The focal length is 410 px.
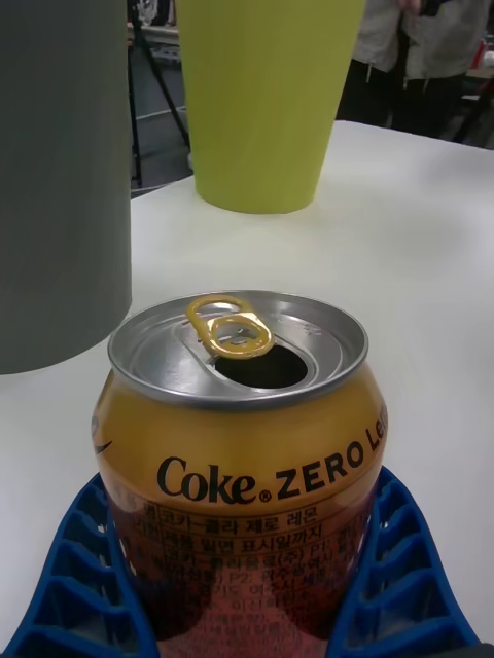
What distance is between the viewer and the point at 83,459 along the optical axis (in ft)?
0.729

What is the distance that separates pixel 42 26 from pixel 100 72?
0.117 feet

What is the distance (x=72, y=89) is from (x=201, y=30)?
0.801 ft

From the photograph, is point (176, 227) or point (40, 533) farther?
point (176, 227)

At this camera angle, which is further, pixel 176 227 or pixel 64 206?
pixel 176 227

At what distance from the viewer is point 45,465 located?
0.713ft

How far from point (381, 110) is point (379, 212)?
121.7cm

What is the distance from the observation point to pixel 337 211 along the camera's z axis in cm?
51.2

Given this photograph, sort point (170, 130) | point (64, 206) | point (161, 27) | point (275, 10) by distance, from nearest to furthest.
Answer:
point (64, 206) < point (275, 10) < point (161, 27) < point (170, 130)

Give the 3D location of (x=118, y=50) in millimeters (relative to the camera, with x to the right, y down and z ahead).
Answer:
(-68, -150, 214)

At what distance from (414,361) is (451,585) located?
15.5cm

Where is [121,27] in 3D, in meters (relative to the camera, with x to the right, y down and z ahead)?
(-0.066, -0.162, 0.213)

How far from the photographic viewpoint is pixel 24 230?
0.216 meters

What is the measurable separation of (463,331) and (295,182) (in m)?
0.259

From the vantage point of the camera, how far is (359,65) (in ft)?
4.650

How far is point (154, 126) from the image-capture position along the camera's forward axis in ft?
11.261

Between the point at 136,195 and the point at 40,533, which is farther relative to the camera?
the point at 136,195

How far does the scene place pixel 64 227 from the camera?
9.05 inches

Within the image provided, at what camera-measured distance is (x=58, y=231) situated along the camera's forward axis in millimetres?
229

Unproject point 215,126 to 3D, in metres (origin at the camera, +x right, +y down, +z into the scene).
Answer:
(-0.032, -0.219, 0.430)

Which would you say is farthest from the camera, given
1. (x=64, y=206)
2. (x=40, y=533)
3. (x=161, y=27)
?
(x=161, y=27)

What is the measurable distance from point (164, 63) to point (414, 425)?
3.896m

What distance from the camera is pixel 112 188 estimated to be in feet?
0.818
